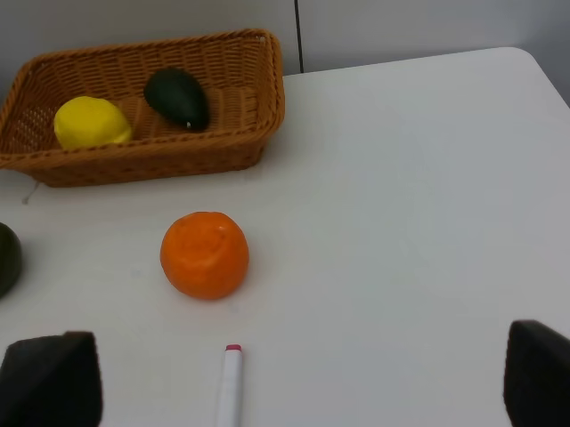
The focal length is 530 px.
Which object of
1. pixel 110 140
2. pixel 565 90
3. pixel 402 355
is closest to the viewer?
pixel 402 355

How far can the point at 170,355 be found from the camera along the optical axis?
42.5cm

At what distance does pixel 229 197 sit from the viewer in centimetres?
53.7

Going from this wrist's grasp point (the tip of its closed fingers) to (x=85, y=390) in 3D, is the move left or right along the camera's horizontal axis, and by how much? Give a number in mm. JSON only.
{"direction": "left", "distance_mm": 45}

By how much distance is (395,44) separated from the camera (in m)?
0.670

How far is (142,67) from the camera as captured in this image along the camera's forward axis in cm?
64.0

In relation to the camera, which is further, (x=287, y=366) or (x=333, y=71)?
(x=333, y=71)

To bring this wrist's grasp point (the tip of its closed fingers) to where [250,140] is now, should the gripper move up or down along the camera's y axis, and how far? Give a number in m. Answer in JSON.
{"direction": "up", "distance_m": 0.100}

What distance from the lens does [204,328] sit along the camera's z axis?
438 millimetres

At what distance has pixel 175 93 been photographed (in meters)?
0.590

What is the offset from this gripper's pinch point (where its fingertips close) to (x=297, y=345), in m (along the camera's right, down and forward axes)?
(0.007, 0.069, 0.298)

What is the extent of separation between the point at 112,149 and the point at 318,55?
314 millimetres

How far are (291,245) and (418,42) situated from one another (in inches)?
13.45

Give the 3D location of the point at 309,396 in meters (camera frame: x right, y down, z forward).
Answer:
(0.019, 0.129, 0.390)

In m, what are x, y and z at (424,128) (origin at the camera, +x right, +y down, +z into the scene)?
(0.150, -0.094, 0.572)

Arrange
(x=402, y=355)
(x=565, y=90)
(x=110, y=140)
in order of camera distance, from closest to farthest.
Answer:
(x=402, y=355), (x=110, y=140), (x=565, y=90)

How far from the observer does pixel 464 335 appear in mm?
408

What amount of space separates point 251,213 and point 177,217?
0.240 ft

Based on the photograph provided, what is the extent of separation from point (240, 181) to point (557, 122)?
0.330 metres

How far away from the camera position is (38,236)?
1.735ft

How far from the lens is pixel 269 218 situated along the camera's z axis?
51.0 cm

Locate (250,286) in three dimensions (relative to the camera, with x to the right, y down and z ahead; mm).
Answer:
(-28, 59, 461)

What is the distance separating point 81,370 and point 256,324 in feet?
1.084

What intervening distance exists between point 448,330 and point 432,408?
64 millimetres

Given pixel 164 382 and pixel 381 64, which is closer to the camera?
pixel 164 382

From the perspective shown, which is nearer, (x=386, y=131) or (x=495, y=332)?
(x=495, y=332)

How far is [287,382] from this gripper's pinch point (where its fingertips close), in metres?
0.293
